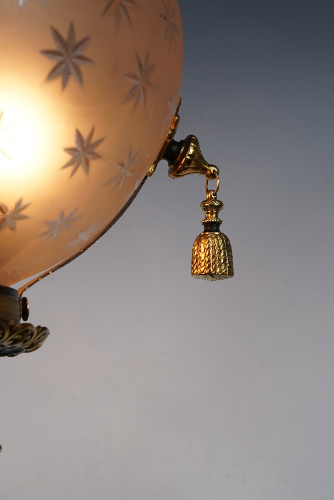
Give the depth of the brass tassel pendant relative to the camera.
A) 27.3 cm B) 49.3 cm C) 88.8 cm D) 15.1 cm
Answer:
B
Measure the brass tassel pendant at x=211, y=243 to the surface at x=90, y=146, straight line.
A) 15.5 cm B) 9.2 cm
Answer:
A
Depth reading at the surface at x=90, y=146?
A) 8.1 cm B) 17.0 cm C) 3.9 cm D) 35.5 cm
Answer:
D
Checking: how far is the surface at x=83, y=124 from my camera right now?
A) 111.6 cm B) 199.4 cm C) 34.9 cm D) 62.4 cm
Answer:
C
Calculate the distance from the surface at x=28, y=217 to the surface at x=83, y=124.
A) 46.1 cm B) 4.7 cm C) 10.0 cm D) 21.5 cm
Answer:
B
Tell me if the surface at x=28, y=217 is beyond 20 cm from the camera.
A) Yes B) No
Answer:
A
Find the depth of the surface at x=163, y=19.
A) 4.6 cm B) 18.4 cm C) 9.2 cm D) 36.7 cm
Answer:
D
